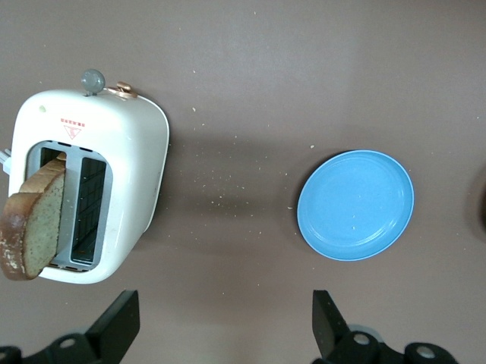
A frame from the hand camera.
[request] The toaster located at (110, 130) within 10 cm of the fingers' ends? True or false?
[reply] false
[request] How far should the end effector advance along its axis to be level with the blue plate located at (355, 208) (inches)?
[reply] 13.6
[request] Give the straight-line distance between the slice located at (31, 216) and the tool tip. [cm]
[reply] 20.9
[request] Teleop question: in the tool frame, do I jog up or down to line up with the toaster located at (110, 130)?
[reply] up
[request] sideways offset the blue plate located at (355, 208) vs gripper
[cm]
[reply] right by 20.0
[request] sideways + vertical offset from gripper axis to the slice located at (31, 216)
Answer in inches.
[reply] left by 7.2, then up by 1.0
